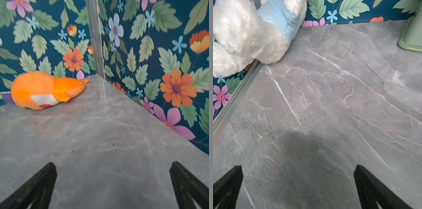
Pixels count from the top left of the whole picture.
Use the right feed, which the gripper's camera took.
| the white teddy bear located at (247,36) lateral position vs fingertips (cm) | 9.8 to the left |
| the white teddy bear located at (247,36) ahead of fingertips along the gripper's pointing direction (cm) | 18.2 |
